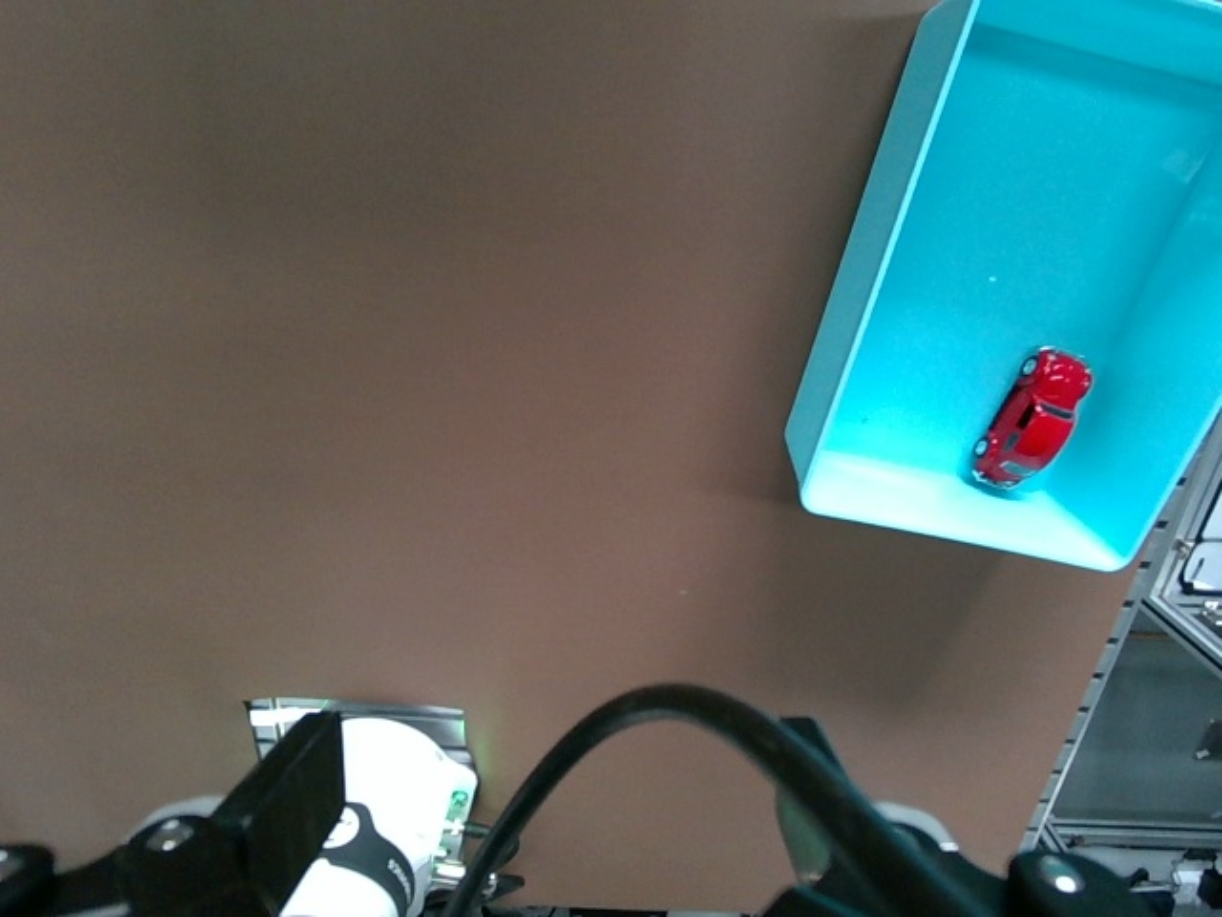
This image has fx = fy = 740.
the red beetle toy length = 10.1 cm
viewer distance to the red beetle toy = 49.5 cm
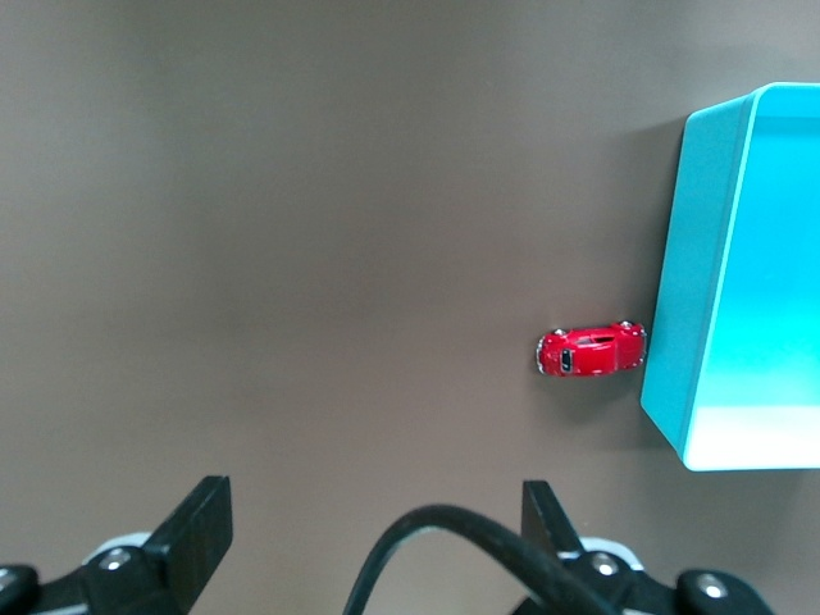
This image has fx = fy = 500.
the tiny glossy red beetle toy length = 8.7 cm
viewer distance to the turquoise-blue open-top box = 35.1 cm
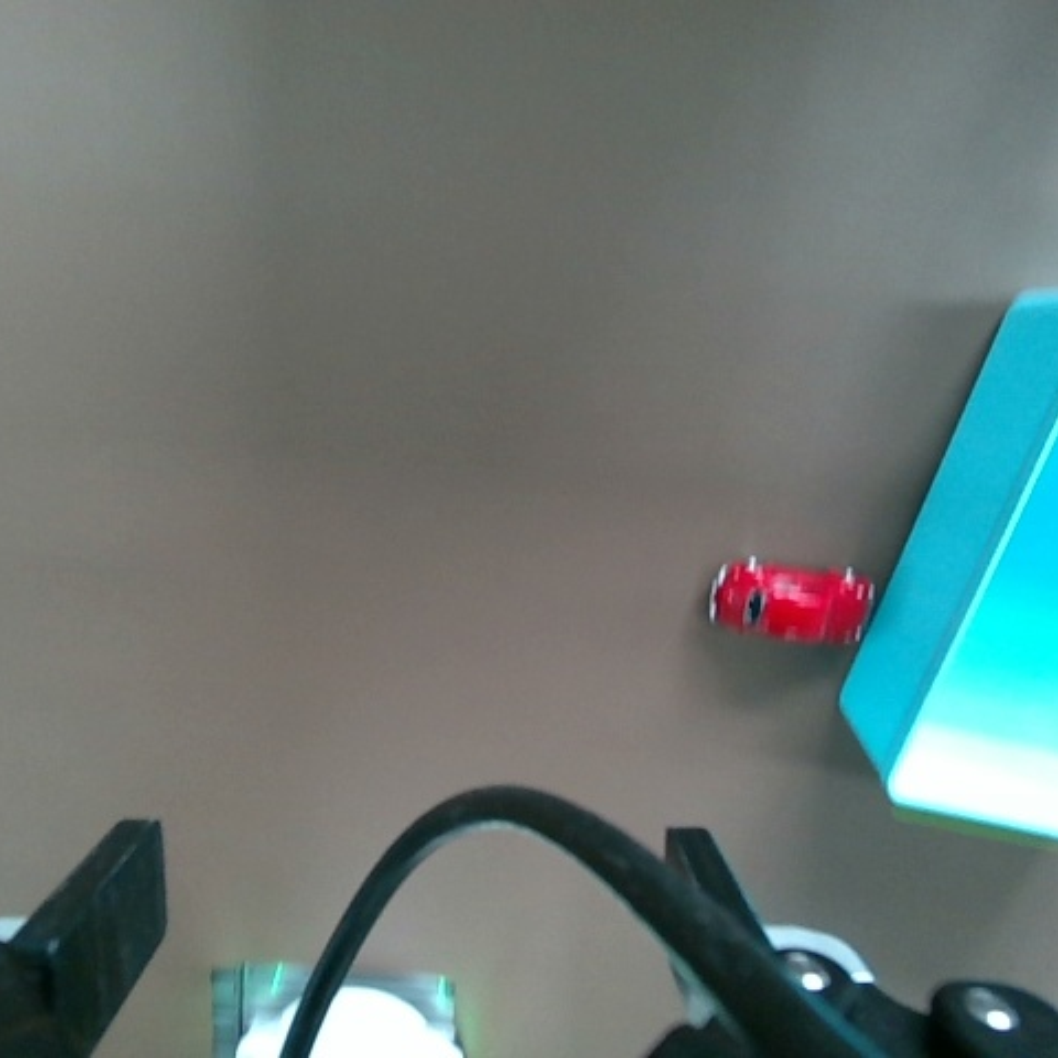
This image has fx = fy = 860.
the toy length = 8.8 cm
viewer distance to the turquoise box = 41.3 cm
